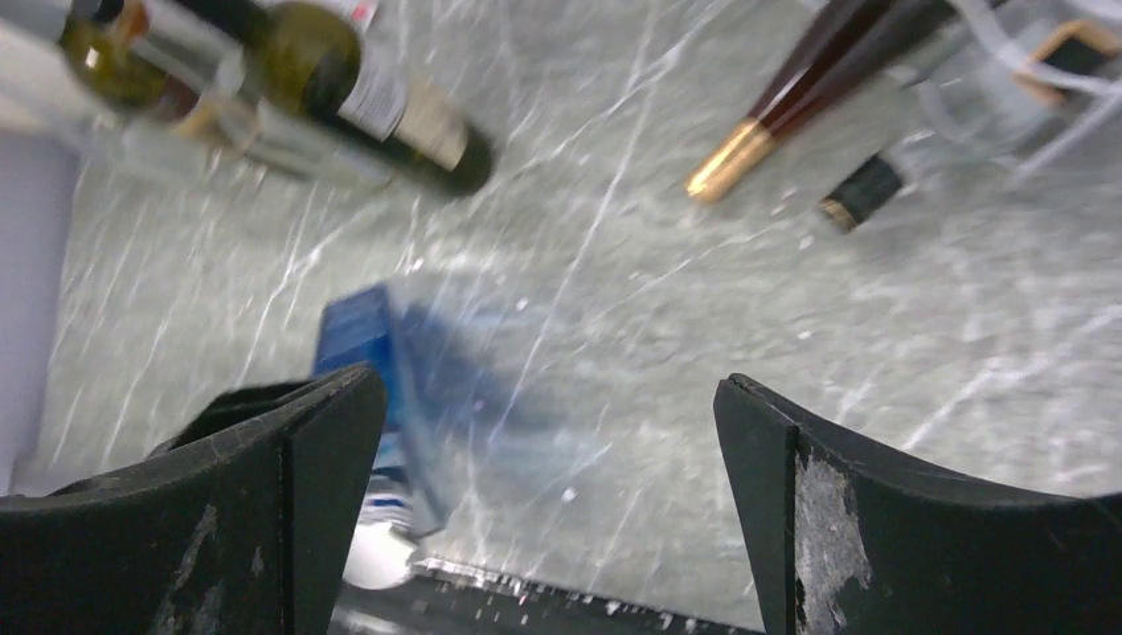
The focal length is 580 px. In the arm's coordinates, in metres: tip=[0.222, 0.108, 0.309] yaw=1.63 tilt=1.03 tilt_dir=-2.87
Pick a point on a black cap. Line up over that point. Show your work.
Black cap: at (871, 185)
Spot straight below the gripper: (697, 387)
Gap right in the picture: about 0.117 m
Gap up in the picture: about 0.124 m
Picture right, in the arm's axes = (cos(yaw), sin(yaw)) = (cos(1.63), sin(1.63)) = (-0.059, 0.998)
Picture up, in the arm's axes = (-sin(yaw), cos(yaw)) = (-0.998, -0.059)
Move = gap right * picture right + gap up * picture up = 0.117 * (-0.059, 0.998) + 0.124 * (-0.998, -0.059) = (-0.131, 0.109) m
New position = tip + move = (0.222, 0.108) + (-0.131, 0.109) = (0.091, 0.217) m
Distance to move = sqrt((-0.131)^2 + 0.109^2) = 0.170 m
Lined up already (within 0.02 m)? 0.170 >= 0.02, so no
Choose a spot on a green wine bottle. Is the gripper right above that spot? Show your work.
Green wine bottle: at (110, 72)
Spot straight below the gripper: (697, 387)
Gap right in the picture: about -0.367 m
Gap up in the picture: about 0.213 m
Picture right, in the arm's axes = (cos(yaw), sin(yaw)) = (cos(1.63), sin(1.63)) = (-0.059, 0.998)
Picture up, in the arm's axes = (-sin(yaw), cos(yaw)) = (-0.998, -0.059)
Move = gap right * picture right + gap up * picture up = -0.367 * (-0.059, 0.998) + 0.213 * (-0.998, -0.059) = (-0.191, -0.379) m
New position = tip + move = (0.222, 0.108) + (-0.191, -0.379) = (0.031, -0.271) m
Distance to move = sqrt((-0.191)^2 + (-0.379)^2) = 0.424 m
Lined up (within 0.02 m)? 0.424 >= 0.02, so no
